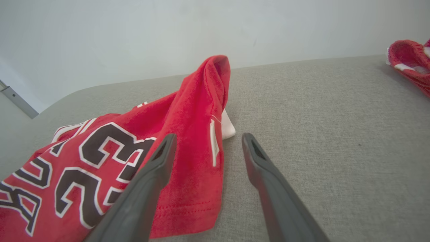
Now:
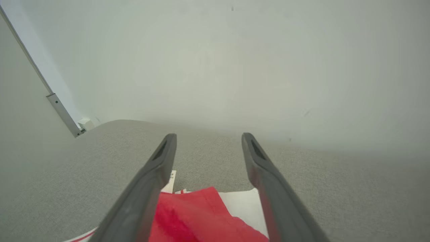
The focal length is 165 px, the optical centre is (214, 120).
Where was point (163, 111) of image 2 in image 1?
[150, 71]
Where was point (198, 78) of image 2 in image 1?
[174, 24]
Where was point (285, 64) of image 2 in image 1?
out of view
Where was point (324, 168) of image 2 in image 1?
[298, 61]
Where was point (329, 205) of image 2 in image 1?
[302, 77]
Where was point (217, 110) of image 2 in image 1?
[199, 53]
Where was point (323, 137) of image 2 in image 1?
[299, 51]
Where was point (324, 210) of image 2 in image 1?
[298, 80]
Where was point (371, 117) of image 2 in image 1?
[336, 18]
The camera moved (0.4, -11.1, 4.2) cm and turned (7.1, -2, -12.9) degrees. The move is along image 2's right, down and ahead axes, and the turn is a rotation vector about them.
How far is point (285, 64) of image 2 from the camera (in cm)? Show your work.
Same point in image 1: out of view, so can't triangulate
Depth by eye ≈ 34.4 cm
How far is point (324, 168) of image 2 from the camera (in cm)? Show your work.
Same point in image 1: (298, 61)
Lens distortion: small
With the camera's turn undone = (298, 61) rotated by (-7.1, 2, 12.9) degrees = (312, 102)
Shift in y = 102 - 168 = -66 px
Pixels from centre = 102 - 120 = -18 px
Depth = (focal length * move down - pixels from centre * move ahead) / shift = (165 * (-11.1) - (-18) * 4.2) / (-66) = (-1831.5 - (-75.6)) / (-66) = -1755.9 / (-66) = 26.6 cm
